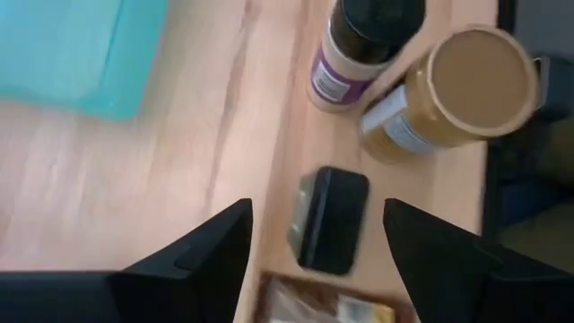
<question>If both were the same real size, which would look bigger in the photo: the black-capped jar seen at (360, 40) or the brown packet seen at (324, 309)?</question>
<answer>the black-capped jar</answer>
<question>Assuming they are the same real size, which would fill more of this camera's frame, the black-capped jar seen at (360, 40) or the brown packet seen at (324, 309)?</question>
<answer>the black-capped jar</answer>
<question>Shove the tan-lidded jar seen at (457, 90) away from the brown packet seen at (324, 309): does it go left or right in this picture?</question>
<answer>right</answer>
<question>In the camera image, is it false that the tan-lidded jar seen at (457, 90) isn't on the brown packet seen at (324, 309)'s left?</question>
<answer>no</answer>
